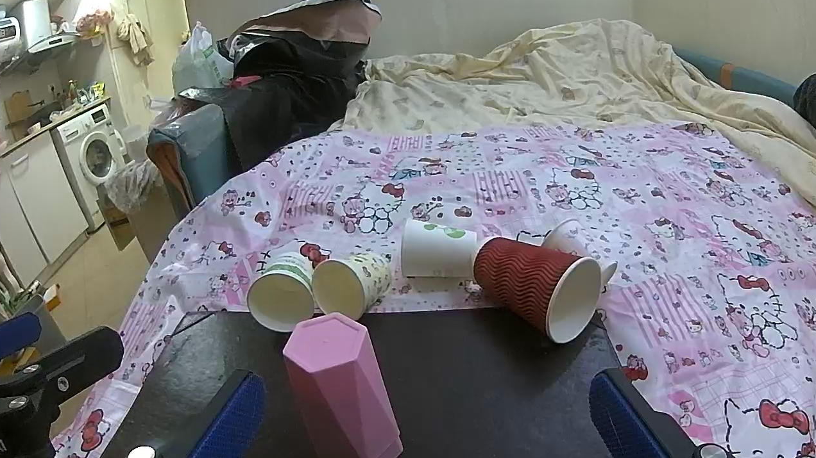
Query: Teleop here, how wide is the red ribbed paper cup at (551, 289) so I can set the jaws? A rough figure will do. Spell it out.
Result: Seventy-one millimetres.
Query: the patterned pink cloth or the pink hexagonal cup at (337, 384) nearer to camera
Result: The pink hexagonal cup.
Query: What's the end-to-end length of the red ribbed paper cup at (551, 289)? A rough figure will do. Spell it out.
Result: One hundred thirty-one millimetres.
Query: Find the distance between the pink hexagonal cup at (337, 384) and the patterned pink cloth at (747, 318). A rough figure will do. Spell it out.
Result: Four hundred twenty millimetres.
